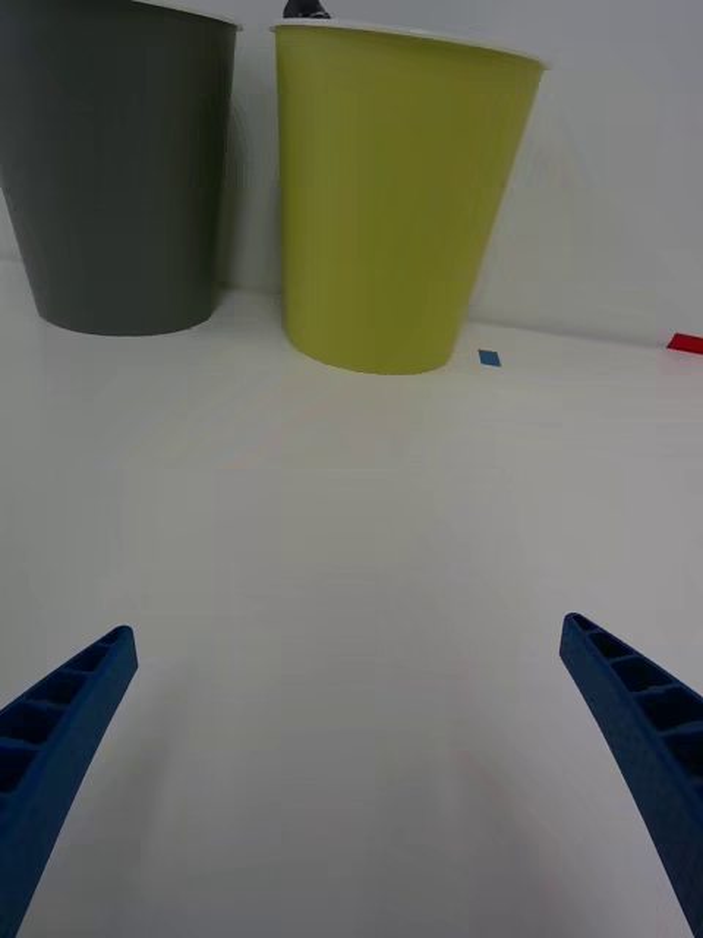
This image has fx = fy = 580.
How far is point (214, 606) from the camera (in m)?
0.250
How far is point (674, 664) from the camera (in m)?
0.253
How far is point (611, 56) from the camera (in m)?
0.494
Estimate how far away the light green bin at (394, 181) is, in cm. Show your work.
Physical size ≈ 22.6 cm
Edges: (361, 369), (411, 35)
Apparent size = √((411 - 361)² + (369 - 35)²) = 338 px
Distance from the camera = focal length × physical size / apparent size = 580 × 22.6 / 338 = 38.8 cm
